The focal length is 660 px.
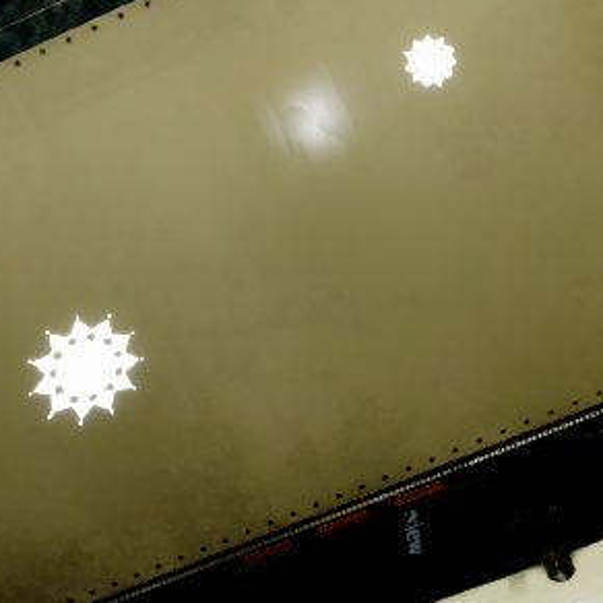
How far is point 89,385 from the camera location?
3.44ft

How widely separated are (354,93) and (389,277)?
2.73 ft

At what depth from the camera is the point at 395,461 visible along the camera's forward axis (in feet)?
10.9

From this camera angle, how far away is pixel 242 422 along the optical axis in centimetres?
331

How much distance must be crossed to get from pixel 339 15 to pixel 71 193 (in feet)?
4.53

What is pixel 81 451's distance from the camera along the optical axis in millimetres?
3431

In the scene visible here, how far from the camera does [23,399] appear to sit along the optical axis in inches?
132

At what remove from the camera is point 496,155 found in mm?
2699

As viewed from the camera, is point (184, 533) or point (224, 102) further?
point (184, 533)

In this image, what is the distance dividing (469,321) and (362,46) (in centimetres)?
132

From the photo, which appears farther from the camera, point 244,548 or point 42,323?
point 244,548

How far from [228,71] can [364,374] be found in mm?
1497

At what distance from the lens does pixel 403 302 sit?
3004 mm

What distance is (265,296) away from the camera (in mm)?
3045

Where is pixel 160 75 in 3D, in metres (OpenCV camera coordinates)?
(-0.59, -0.94, 2.68)

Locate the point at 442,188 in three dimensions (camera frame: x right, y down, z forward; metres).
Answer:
(0.62, -0.49, 2.78)

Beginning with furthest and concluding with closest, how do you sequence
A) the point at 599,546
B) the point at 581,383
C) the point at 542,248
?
the point at 599,546 → the point at 581,383 → the point at 542,248

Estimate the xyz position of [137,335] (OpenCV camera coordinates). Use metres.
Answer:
(-0.72, 0.12, 3.17)

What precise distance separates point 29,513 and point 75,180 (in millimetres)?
1668

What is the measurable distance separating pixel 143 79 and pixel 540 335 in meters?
2.08

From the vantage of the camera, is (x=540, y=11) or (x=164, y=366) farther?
(x=164, y=366)

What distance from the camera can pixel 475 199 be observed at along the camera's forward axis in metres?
2.78

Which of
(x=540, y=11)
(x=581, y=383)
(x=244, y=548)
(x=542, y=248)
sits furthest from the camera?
(x=244, y=548)
